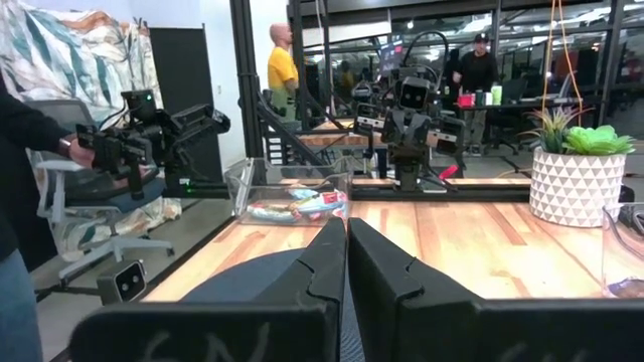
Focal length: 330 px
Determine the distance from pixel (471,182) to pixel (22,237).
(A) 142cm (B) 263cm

(B) 263cm

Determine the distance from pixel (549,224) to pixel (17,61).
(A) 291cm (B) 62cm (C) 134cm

(A) 291cm

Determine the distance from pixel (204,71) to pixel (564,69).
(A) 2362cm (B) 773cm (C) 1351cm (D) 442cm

(D) 442cm

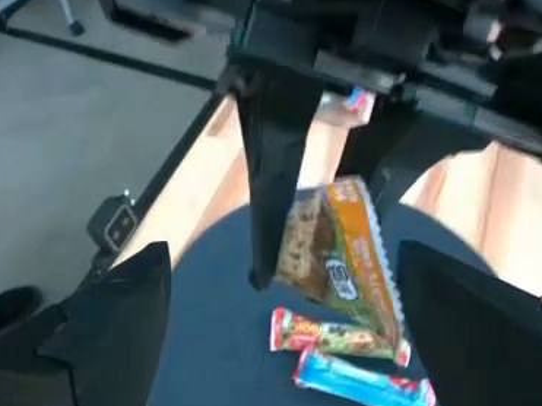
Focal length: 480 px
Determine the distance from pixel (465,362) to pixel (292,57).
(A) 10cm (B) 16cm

(A) 10cm

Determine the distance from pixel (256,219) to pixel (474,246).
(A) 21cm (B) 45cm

(B) 45cm

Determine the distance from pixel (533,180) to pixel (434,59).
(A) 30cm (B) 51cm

(B) 51cm

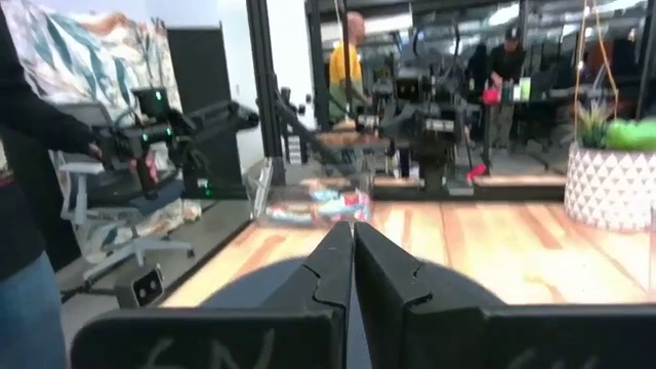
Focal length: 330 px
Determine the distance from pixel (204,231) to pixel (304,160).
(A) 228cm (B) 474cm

(A) 228cm

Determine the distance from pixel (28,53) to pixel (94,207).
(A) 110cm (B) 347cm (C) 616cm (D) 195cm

(A) 110cm

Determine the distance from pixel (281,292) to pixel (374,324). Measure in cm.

3cm

